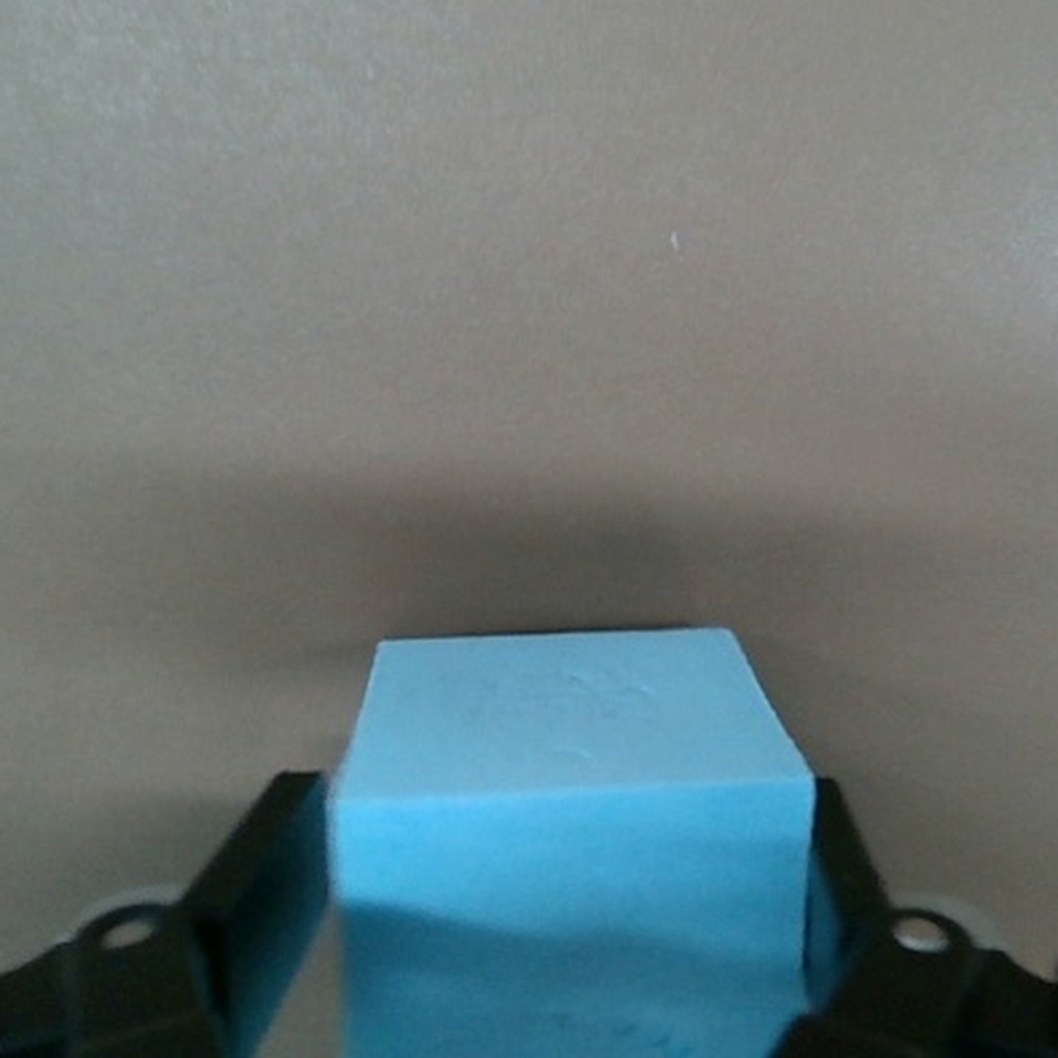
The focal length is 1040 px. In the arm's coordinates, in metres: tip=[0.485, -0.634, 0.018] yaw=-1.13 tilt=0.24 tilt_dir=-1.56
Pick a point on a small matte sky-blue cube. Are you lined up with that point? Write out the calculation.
Small matte sky-blue cube: pixel (570, 828)
Spot straight below the gripper: (557, 818)
Gap right in the picture ≈ -0.003 m
Gap up in the picture ≈ 0.019 m
Picture right, in the arm's axes = (cos(yaw), sin(yaw)) = (cos(-1.13), sin(-1.13)) = (0.427, -0.904)
Picture up, in the arm's axes = (-sin(yaw), cos(yaw)) = (0.904, 0.427)
Move = gap right * picture right + gap up * picture up = -0.003 * (0.427, -0.904) + 0.019 * (0.904, 0.427) = (0.016, 0.011) m
Target = tip + move = (0.485, -0.634) + (0.016, 0.011) = (0.501, -0.623) m
Distance to move = sqrt(0.016^2 + 0.011^2) = 0.019 m
Lined up (within 0.02 m)? 0.019 < 0.02, so yes
